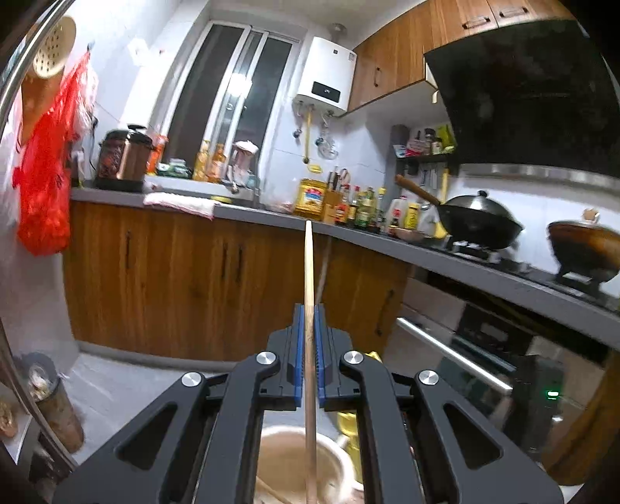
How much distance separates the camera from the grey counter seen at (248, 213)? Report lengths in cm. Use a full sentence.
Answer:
The distance between the lens and the grey counter seen at (248, 213) is 86.6cm.
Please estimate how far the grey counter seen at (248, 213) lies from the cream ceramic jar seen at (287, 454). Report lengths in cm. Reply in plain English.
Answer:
Straight-line distance, the grey counter seen at (248, 213) to the cream ceramic jar seen at (287, 454): 81.7cm.
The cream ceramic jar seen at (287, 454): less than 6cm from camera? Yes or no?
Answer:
no
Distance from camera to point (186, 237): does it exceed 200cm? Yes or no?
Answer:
no
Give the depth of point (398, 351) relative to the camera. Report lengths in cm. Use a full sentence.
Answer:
Looking through the camera, point (398, 351) is about 59.5cm away.
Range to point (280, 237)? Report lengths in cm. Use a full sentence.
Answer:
The distance from the camera to point (280, 237) is 96.2cm.
